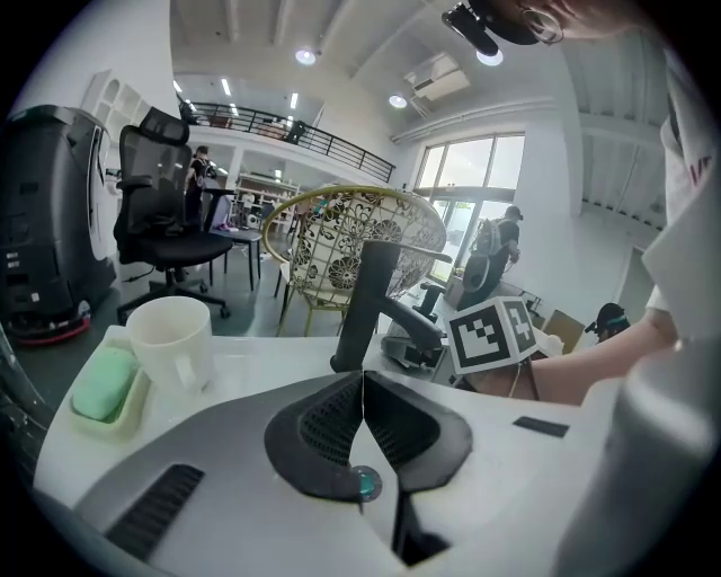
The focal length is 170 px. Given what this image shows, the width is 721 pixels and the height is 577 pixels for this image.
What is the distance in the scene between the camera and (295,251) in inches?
13.51

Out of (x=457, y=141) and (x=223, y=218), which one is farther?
(x=457, y=141)

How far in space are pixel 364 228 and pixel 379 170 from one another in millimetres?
6586

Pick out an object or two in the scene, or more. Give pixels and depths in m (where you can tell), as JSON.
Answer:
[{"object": "tap", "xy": [371, 303], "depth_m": 0.193}, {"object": "mug", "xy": [171, 337]}]

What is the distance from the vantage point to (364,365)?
0.812 feet

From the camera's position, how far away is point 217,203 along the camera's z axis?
0.781 m

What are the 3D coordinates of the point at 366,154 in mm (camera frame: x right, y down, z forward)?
(146, -4543, 4922)

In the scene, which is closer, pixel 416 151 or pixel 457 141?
pixel 457 141

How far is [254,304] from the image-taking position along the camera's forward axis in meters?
1.096

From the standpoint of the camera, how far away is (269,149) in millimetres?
3591

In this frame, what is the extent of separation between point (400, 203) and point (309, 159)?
563.4 cm

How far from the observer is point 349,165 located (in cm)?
485.1

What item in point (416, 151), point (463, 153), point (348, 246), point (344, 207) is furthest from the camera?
point (416, 151)

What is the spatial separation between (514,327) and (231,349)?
12.48 inches

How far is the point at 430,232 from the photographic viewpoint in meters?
0.371

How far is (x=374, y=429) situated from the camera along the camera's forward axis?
87 millimetres

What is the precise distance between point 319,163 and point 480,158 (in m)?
4.549

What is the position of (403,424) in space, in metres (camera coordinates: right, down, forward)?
(0.020, 0.066, 0.069)
